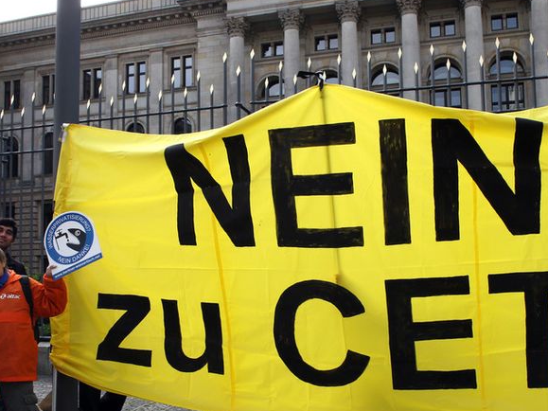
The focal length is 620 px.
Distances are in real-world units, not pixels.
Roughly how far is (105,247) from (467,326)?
2.52 meters

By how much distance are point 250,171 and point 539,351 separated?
80.1 inches

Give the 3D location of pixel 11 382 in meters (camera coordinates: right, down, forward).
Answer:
(-1.78, 1.20, 4.18)

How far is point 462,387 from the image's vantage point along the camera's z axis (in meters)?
3.48

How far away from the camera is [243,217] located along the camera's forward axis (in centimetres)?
405

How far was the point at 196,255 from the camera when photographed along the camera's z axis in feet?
13.7

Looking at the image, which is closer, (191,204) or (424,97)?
(191,204)

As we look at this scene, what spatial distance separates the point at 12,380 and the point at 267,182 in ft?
7.10

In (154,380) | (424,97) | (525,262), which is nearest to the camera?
(525,262)

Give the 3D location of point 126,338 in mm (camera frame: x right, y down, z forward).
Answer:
(-1024, 923, 4266)

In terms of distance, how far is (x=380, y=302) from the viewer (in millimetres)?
3666

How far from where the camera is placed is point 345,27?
39.4 meters

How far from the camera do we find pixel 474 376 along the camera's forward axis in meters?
3.48

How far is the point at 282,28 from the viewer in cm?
4247

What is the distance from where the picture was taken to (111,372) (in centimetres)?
428

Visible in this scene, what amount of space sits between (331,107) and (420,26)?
1533 inches

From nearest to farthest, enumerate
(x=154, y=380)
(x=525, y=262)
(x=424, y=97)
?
1. (x=525, y=262)
2. (x=154, y=380)
3. (x=424, y=97)

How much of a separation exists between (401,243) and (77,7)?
3310 millimetres

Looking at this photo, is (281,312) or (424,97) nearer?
(281,312)

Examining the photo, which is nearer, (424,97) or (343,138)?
(343,138)

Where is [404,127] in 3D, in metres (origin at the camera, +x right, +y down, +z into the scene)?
(0.80, -0.48, 3.79)

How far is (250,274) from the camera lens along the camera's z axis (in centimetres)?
397

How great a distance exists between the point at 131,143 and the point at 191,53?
41.6m
